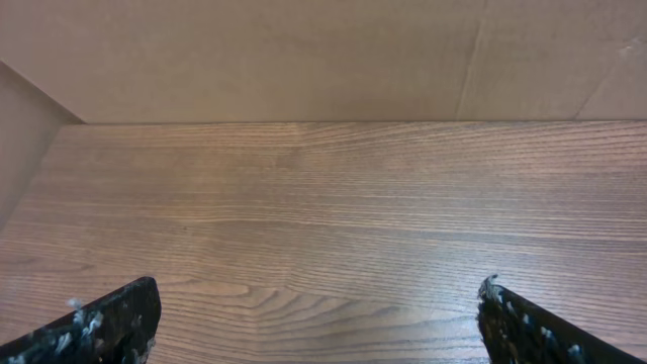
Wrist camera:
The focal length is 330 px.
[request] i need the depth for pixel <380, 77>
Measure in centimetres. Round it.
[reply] About 41 cm
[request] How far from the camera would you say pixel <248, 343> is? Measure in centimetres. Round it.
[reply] About 39 cm
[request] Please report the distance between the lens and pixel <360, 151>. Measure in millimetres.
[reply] About 475 mm
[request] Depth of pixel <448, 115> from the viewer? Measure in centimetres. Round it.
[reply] About 46 cm
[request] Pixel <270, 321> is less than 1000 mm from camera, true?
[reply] Yes
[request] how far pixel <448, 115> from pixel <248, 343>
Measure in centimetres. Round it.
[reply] About 39 cm
